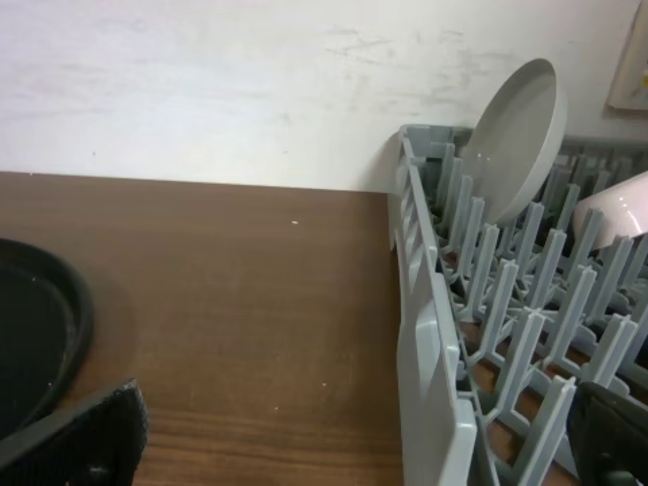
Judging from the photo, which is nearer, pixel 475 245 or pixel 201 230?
pixel 475 245

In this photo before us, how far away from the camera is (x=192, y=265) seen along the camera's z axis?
0.449 meters

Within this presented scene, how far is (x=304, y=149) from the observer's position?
1.963 feet

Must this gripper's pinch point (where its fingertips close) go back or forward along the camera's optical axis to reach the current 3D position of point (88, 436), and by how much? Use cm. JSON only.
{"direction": "back", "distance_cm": 1.7}

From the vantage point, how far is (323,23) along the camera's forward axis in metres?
0.519

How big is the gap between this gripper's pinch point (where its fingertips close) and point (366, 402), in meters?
0.224

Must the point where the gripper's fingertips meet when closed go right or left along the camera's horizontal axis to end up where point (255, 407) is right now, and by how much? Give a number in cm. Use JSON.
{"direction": "left", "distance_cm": 5.2}

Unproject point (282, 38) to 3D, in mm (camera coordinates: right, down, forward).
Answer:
(-49, -247, 530)

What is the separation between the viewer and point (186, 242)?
0.489 m

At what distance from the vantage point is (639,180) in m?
0.379

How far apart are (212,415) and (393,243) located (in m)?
0.267

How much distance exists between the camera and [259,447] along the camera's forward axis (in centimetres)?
27.4

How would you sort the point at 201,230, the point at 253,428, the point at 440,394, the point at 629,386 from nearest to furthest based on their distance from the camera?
1. the point at 440,394
2. the point at 253,428
3. the point at 629,386
4. the point at 201,230

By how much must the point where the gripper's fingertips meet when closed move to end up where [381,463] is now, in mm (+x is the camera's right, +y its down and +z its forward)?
(29, 100, 170)

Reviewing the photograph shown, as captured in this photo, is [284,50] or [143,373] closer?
[143,373]

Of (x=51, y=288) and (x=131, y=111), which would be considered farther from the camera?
(x=131, y=111)

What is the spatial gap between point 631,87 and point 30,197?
772 mm

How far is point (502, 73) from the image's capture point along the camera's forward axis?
0.530m

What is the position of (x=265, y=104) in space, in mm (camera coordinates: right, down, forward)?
(-75, -179, 572)

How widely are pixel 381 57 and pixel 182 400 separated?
1.438 ft

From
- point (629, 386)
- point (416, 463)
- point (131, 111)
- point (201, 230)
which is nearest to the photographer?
point (416, 463)

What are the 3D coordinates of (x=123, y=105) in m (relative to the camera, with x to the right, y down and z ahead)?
(-0.260, -0.179, 0.585)

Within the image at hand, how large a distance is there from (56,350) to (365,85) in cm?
43.2

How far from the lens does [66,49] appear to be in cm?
55.5

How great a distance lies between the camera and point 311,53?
1.759 ft

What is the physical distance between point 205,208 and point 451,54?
0.358 meters

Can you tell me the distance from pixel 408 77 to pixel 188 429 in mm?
458
